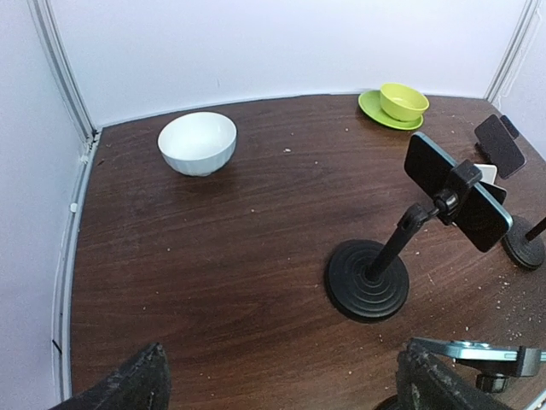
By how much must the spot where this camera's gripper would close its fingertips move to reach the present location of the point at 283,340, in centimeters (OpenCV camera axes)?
(0.2, 9.1, 21.2)

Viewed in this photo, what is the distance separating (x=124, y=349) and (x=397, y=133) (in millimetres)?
600

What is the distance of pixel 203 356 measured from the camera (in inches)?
11.27

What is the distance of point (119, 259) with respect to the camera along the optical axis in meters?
0.35

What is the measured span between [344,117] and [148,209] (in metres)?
0.42

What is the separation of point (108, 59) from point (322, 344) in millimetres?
609

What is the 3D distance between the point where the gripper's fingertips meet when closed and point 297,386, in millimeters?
225

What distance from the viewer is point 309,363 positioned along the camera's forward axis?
0.29m

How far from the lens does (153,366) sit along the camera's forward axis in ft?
0.27

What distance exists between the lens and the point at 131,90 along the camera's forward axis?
1.671 ft

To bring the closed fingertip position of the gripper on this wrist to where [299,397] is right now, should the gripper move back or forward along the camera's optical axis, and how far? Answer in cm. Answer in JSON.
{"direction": "forward", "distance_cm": 17.3}

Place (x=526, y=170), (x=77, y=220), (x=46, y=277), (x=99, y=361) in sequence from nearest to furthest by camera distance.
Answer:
(x=99, y=361) → (x=46, y=277) → (x=77, y=220) → (x=526, y=170)

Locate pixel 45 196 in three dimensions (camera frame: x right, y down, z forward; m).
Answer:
(-0.390, -0.029, 0.365)

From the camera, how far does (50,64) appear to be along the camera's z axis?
369 mm

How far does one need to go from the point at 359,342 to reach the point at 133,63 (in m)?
0.61

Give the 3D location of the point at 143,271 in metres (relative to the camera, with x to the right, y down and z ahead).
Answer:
(-0.180, 0.076, 0.343)

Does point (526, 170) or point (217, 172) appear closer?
point (217, 172)

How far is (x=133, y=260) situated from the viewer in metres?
0.35

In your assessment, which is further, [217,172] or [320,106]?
[320,106]

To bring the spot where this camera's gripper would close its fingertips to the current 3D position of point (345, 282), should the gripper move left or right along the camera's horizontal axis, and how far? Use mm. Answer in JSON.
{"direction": "right", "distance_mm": 76}

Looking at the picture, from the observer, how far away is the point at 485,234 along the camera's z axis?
0.24 meters

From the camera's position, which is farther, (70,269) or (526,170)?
(526,170)

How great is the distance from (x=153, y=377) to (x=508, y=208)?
0.62 metres

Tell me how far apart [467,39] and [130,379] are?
3.035 ft

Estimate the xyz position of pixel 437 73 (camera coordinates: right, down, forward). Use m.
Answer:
(0.436, -0.392, 0.656)

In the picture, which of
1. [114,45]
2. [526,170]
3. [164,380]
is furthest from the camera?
[526,170]

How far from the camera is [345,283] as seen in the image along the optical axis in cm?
33.2
